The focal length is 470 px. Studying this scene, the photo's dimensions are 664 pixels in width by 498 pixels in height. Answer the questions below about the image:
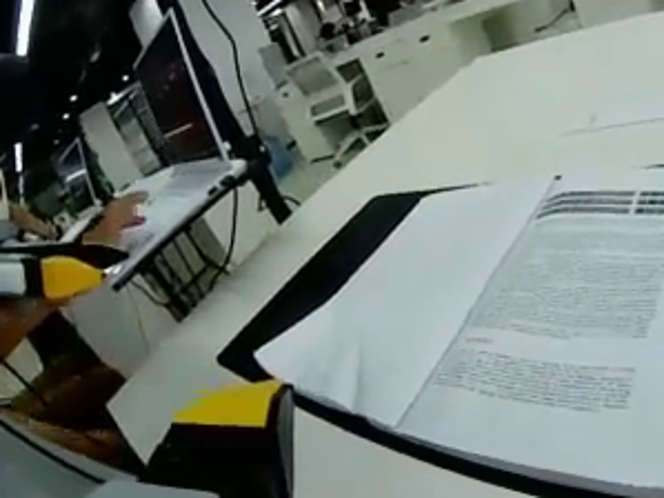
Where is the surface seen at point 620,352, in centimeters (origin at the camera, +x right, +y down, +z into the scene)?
(15.9, 6.4, 22.7)

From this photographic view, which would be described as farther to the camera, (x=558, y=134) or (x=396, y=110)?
(x=396, y=110)

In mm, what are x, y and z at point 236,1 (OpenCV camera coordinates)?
(-1182, -2557, 4517)

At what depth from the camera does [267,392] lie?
15.2 cm

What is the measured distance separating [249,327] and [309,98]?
3209 mm

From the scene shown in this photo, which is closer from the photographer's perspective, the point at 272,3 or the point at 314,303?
the point at 314,303

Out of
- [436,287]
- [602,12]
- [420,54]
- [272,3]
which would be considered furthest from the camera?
[272,3]

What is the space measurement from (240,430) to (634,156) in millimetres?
440

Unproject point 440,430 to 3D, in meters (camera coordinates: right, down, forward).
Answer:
(0.060, 0.111, 0.266)

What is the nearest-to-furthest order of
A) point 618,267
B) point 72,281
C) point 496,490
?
point 496,490 < point 618,267 < point 72,281

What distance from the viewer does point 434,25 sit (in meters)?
2.586

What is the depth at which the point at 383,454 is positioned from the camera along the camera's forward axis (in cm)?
28.8

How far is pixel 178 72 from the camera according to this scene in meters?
0.645

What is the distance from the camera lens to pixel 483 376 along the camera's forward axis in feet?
0.921

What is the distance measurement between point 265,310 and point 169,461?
443 millimetres

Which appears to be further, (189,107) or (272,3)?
(272,3)

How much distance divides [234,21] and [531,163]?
4746 mm

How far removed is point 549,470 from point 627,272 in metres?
0.153

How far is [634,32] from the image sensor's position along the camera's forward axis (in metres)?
0.721

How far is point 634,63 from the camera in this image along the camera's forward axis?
1.924 ft

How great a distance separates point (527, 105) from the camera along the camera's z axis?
66.1 cm

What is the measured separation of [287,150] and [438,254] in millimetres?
4018

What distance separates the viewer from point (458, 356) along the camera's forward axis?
31.0 cm
